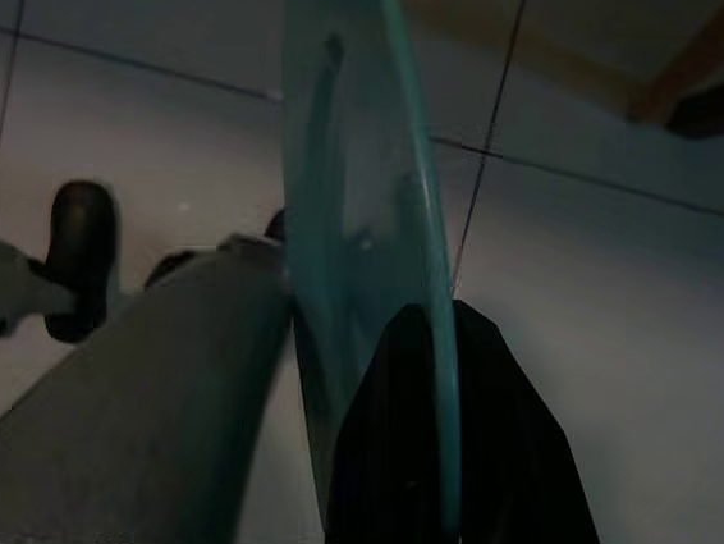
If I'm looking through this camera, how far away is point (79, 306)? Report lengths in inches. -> 24.1 inches.
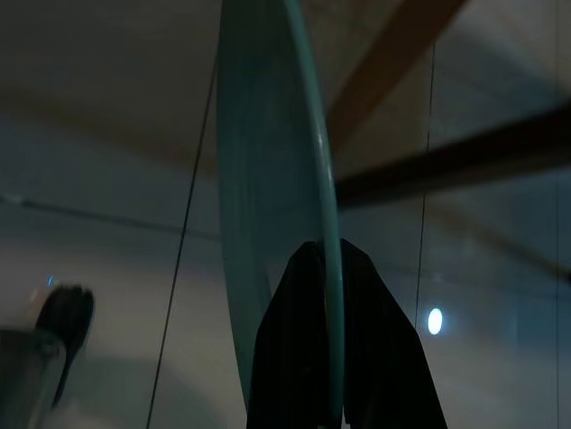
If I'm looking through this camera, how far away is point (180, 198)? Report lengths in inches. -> 27.1 inches.
